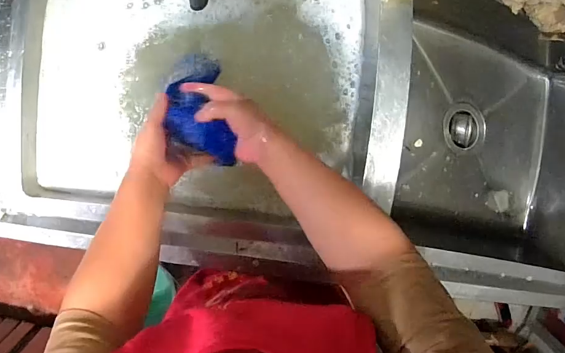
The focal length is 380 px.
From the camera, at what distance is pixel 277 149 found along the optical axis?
1.415 feet

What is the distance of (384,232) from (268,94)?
318 mm

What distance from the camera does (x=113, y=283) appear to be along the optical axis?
32.3cm

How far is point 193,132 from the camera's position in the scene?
0.469 m

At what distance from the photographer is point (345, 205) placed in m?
0.392

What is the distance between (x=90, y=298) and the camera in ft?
1.009

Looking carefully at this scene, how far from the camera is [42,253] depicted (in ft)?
3.755

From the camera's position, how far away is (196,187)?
1.886 feet

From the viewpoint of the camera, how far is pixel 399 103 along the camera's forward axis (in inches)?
19.77

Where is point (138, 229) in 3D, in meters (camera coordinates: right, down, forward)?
(-0.151, 0.054, 0.373)

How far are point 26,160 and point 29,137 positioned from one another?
0.037m

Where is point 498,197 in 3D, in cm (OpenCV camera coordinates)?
(50.1, 2.3, 76.3)

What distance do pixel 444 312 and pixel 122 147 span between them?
1.653ft

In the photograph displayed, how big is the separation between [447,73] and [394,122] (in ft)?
1.068

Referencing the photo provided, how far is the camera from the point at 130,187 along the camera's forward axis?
16.06 inches

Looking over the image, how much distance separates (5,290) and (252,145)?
52.70 inches

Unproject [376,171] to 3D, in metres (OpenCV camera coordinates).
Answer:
(0.131, -0.010, 0.512)
